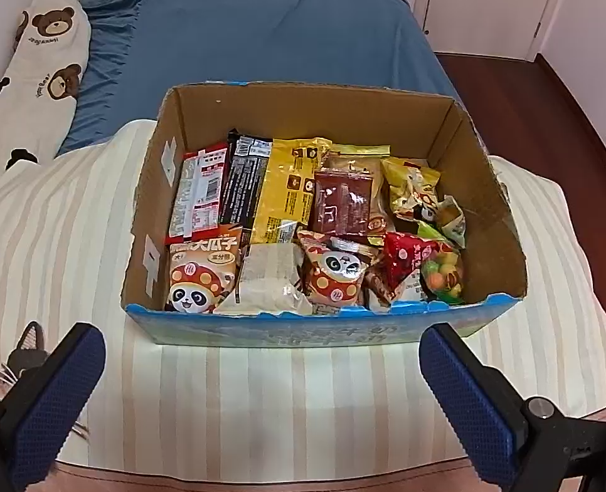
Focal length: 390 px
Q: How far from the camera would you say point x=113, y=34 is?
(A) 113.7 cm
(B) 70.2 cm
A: A
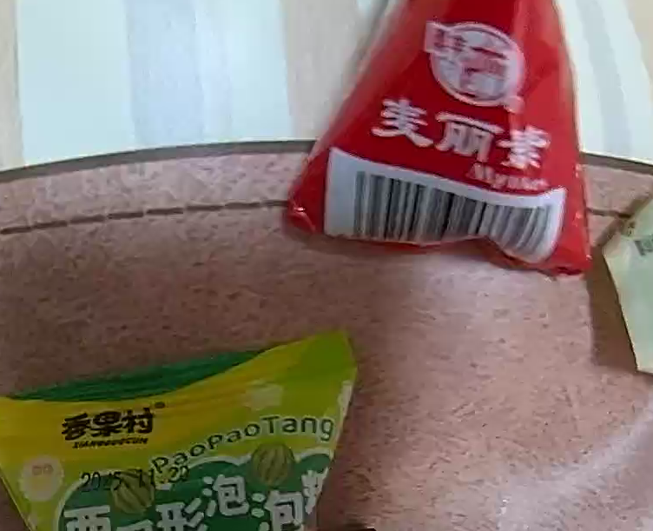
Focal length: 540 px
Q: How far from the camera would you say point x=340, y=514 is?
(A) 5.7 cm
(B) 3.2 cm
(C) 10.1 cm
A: C
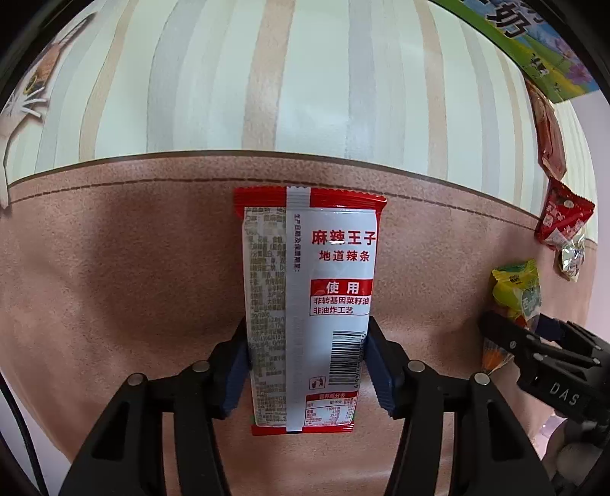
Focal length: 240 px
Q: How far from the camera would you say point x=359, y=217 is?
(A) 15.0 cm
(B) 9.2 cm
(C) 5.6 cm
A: B
